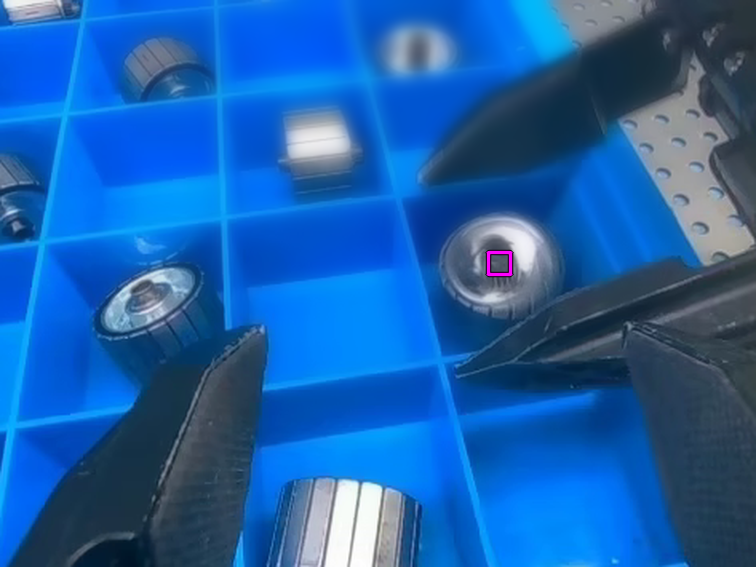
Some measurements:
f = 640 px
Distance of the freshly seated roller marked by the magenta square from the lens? 18.6 centimetres
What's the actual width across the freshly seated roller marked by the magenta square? 3.5 centimetres
